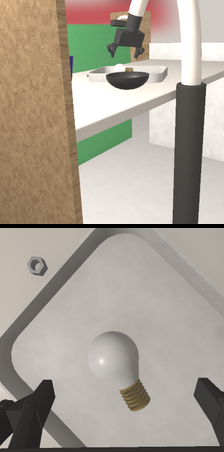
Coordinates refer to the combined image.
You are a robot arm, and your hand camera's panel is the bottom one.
**Question:** Depth of the point at x=135, y=335 from the viewer (inches)?
**Answer:** Around 7.8 inches.

**Question:** What's the depth to the bulb near x=118, y=366 (inches)?
**Answer:** Approximately 5.9 inches.

**Question:** What's the straight distance from the nut near x=33, y=265 over to the bulb near x=118, y=366 (inches)?
**Answer:** I get 6.5 inches.

**Question:** Could you work out the distance between the tray near x=162, y=328 and the point at x=87, y=293 (inches)?
**Answer:** About 3.9 inches apart.

